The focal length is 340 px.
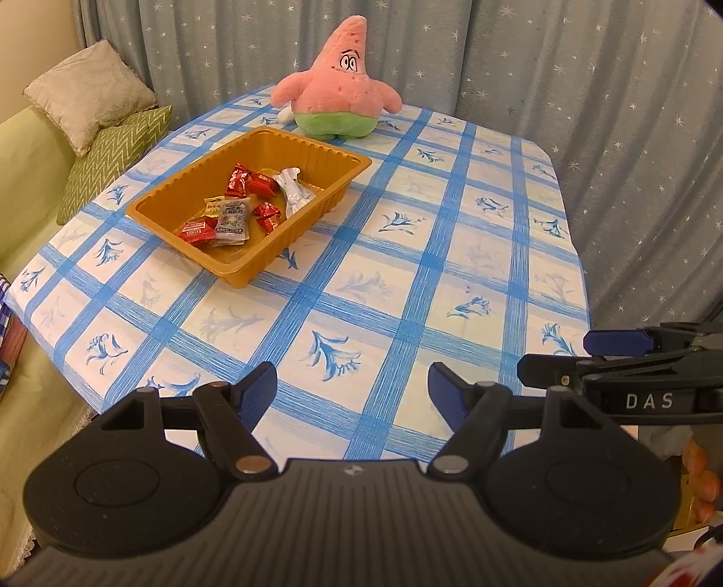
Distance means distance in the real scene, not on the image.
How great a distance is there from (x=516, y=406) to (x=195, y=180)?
468 millimetres

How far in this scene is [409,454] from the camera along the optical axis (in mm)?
257

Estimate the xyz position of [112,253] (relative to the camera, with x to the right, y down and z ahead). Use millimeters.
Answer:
(-335, -46, 383)

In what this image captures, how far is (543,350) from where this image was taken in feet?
1.08

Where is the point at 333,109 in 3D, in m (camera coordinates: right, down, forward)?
(-0.033, -0.302, 0.522)

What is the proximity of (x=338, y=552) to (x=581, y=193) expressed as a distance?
1075 millimetres

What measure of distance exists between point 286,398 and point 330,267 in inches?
6.53

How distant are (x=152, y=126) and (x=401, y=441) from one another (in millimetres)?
1173

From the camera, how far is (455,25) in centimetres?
57.0

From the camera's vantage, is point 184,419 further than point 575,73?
No

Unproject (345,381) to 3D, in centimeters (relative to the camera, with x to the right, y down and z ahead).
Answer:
(-0.7, 8.8, 30.0)

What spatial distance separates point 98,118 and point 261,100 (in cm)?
67.0

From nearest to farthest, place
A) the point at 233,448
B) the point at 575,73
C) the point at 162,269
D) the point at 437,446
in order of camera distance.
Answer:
1. the point at 233,448
2. the point at 437,446
3. the point at 162,269
4. the point at 575,73

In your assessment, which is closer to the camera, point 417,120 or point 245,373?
point 245,373

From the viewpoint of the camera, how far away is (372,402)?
0.29 metres

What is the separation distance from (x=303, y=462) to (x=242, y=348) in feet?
0.90

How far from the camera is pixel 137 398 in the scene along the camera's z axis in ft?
0.26

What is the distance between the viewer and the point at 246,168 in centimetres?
49.5

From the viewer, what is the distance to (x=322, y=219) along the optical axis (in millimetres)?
448

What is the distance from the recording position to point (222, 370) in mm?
297

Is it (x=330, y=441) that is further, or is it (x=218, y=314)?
(x=218, y=314)

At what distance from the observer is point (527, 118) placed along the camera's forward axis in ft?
2.32

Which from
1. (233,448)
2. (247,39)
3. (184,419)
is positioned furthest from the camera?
(247,39)
